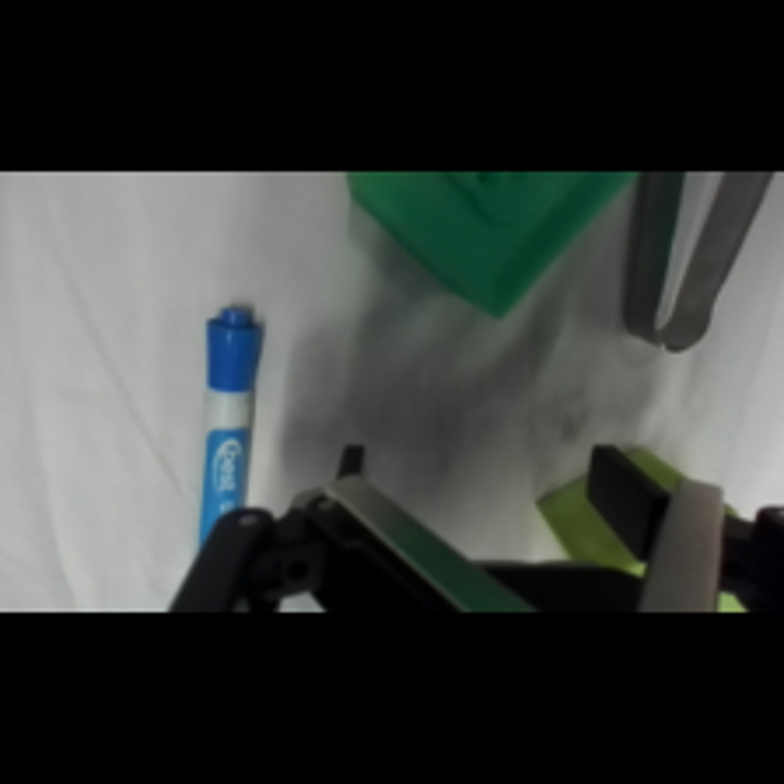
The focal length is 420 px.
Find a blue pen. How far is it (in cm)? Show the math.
Position in the image: (236, 341)
Edge pixels: (208, 426), (249, 428)
Span in the image = √((249 - 208)² + (428 - 426)²) = 41 px
Actual span ≈ 1.5 cm
Distance = focal length × actual span / span in the image = 420 × 1.5 / 41 = 15.4 cm
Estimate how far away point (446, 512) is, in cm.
19.7
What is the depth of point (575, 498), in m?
0.19
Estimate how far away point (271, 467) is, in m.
0.18
